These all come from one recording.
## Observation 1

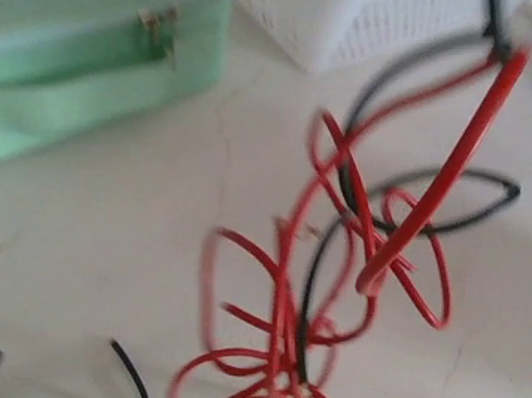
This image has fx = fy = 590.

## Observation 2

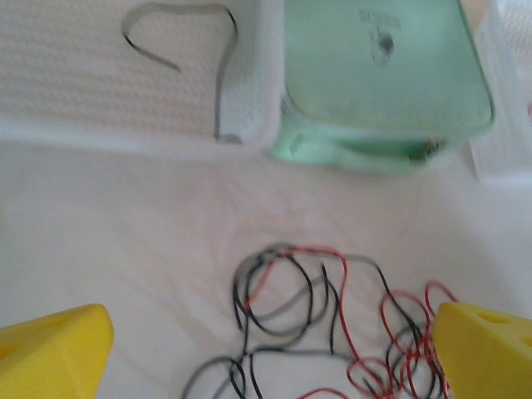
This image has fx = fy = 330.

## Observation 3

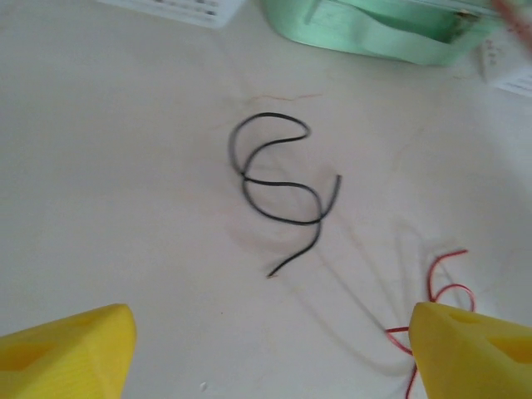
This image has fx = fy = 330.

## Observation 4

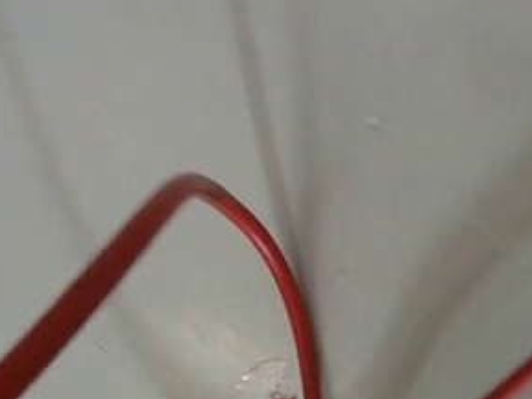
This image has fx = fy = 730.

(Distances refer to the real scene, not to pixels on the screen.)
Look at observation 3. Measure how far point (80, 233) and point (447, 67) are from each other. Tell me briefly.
Between point (80, 233) and point (447, 67), the distance is 0.427 metres.

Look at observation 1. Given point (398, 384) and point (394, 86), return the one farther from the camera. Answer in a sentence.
When point (398, 384) and point (394, 86) are compared by camera distance, the farther is point (394, 86).

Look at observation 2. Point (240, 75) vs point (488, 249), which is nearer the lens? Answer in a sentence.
Of point (240, 75) and point (488, 249), the lower depth value goes to point (240, 75).

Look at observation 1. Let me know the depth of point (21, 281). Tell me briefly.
The distance from the camera to point (21, 281) is 0.319 metres.

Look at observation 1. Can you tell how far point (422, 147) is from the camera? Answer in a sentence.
The distance from the camera to point (422, 147) comes out to 0.451 metres.

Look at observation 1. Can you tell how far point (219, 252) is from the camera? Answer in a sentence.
From where the picture was taken, point (219, 252) is about 0.353 metres away.

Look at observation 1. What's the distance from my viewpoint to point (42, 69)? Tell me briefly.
The camera depth at point (42, 69) is 0.331 metres.

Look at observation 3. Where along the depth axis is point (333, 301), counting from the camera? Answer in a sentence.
From where the picture was taken, point (333, 301) is about 0.283 metres away.

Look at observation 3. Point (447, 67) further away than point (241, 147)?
yes

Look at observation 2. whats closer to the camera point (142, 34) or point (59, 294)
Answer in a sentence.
Out of point (142, 34) and point (59, 294), closest to the camera is point (59, 294).

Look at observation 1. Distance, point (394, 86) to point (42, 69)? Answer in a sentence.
A straight line from point (394, 86) to point (42, 69) would be 0.282 metres long.

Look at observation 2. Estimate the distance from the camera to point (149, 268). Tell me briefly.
Point (149, 268) is at a depth of 0.302 metres.

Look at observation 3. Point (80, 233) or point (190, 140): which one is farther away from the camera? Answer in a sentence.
When point (80, 233) and point (190, 140) are compared by camera distance, the farther is point (190, 140).

